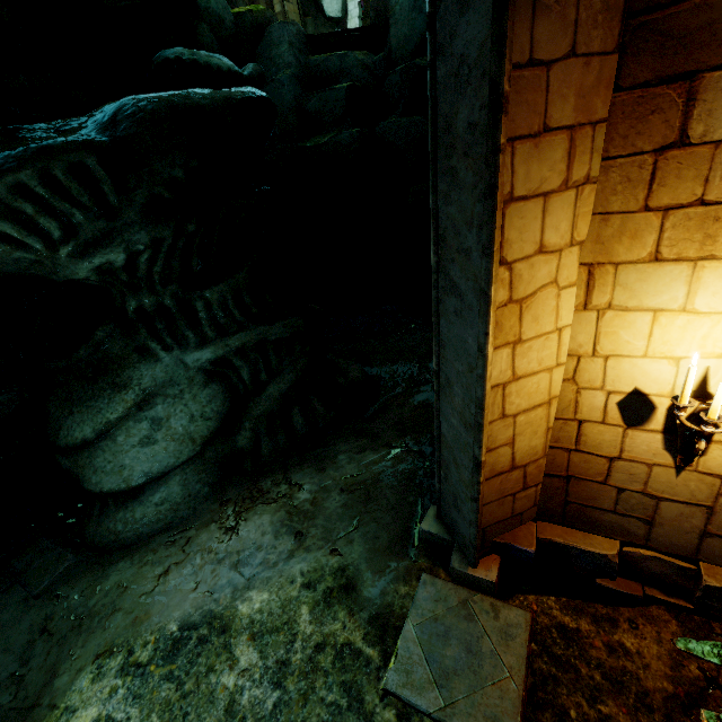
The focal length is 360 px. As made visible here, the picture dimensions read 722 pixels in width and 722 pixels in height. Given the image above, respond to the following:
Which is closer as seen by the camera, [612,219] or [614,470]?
[612,219]

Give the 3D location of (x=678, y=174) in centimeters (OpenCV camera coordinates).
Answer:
(189, -111, 215)

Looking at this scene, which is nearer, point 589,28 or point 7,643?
point 589,28

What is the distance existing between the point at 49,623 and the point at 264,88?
1228 centimetres

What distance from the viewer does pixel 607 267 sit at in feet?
8.30

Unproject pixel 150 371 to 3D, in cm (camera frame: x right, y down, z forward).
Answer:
(-301, 15, 516)

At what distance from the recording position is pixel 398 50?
31.7ft

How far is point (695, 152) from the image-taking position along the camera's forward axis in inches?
82.0

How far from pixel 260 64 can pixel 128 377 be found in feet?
33.7

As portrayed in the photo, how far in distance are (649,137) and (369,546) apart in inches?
179

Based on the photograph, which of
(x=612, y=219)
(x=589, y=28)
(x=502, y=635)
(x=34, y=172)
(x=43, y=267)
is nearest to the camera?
(x=589, y=28)

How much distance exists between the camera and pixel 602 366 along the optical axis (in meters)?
2.83

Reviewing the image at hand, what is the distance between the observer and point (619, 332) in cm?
267

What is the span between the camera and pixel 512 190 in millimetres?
2191

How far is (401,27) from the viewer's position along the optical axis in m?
9.35

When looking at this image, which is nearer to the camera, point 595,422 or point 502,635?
point 595,422

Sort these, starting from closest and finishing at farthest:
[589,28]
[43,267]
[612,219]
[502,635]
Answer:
1. [589,28]
2. [612,219]
3. [502,635]
4. [43,267]

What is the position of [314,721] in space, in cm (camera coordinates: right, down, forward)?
(-41, 312, 313)

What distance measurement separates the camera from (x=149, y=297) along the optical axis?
16.8 feet

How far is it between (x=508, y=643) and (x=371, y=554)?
63.4 inches

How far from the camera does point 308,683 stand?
11.0 ft

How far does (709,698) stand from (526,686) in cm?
137

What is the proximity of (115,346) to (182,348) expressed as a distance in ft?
3.09
